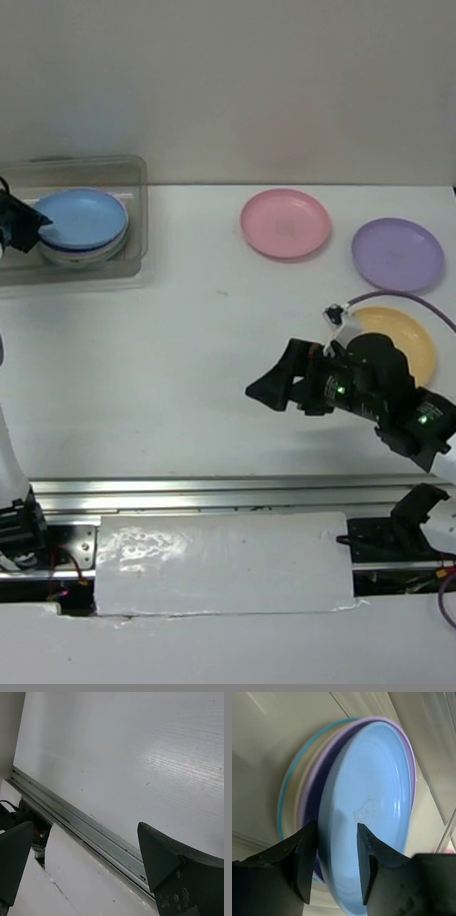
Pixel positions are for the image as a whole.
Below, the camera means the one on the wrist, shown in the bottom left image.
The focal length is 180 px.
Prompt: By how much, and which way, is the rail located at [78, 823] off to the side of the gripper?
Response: Estimate: 2.6 cm to the left.

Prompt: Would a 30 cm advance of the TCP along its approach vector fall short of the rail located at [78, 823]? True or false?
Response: False.

